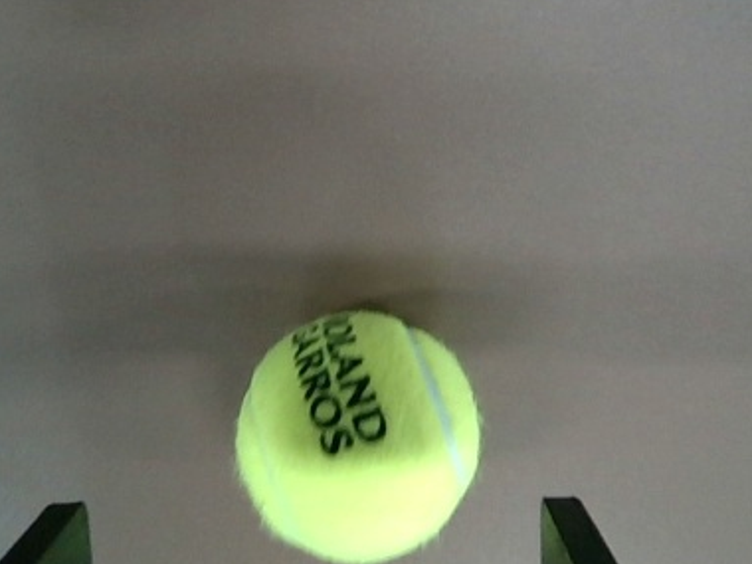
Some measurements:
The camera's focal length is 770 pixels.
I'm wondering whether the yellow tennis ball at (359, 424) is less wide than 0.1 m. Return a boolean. true
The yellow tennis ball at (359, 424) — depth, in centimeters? 19
